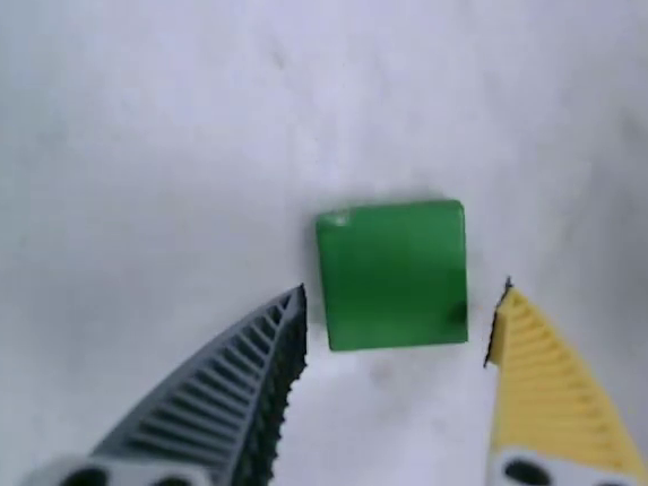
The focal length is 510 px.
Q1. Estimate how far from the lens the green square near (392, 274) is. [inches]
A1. 4.9 in

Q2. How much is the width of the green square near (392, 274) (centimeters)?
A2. 3.6 cm

